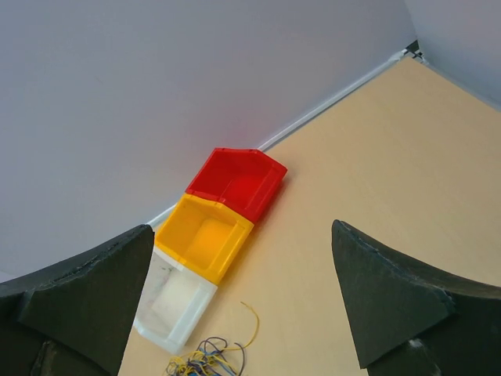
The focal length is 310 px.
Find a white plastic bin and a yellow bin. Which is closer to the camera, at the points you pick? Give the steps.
White plastic bin: pixel (176, 295), depth ≈ 58.4 cm
Yellow bin: pixel (202, 234), depth ≈ 64.7 cm
Comparison: 58.4 < 64.7
Answer: white plastic bin
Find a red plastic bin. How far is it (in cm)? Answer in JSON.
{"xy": [240, 179], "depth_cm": 66.6}
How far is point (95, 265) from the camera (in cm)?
9.5
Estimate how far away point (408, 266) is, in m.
0.090
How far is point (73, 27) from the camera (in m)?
0.508
